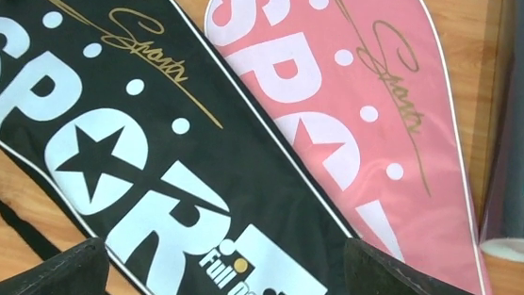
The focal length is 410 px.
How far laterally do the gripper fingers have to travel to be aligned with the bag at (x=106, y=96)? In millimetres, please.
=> left 112
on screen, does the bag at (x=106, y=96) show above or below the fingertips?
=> above
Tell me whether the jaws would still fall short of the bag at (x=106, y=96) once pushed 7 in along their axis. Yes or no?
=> yes
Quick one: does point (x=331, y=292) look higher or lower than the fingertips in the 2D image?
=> lower
